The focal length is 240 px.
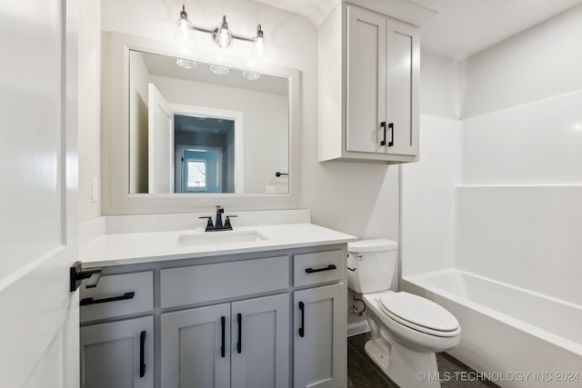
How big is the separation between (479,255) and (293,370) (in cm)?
200

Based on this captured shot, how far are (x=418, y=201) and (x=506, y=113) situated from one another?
40.4 inches

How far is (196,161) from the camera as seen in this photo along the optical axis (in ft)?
4.89

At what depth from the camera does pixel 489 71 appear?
2.16 metres

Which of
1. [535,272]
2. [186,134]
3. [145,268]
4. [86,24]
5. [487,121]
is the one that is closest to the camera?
[145,268]

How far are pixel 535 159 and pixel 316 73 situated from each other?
1.84 metres

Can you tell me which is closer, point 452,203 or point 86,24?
point 86,24

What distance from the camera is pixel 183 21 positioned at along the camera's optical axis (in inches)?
52.4

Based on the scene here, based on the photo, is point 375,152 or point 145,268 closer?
point 145,268

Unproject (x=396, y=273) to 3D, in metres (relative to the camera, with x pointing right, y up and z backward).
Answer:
(0.94, -0.70, -2.10)

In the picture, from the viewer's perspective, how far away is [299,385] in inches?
46.7

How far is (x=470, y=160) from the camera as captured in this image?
229cm

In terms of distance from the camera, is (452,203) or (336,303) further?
(452,203)

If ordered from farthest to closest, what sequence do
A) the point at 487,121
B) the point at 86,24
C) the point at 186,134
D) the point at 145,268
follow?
the point at 487,121 > the point at 186,134 > the point at 86,24 > the point at 145,268

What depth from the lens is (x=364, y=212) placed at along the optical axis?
1.94 meters

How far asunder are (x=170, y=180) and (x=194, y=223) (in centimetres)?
30

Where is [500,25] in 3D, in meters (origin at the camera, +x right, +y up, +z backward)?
(1.67, 1.34, -1.88)

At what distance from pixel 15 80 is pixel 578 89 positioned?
2.83 metres

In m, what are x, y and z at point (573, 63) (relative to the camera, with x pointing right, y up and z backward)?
(2.02, 0.93, -1.69)

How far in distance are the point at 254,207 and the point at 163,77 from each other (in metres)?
0.97

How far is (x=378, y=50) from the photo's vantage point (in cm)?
156

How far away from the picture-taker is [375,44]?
1.55 meters

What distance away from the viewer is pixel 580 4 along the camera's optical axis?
164 centimetres
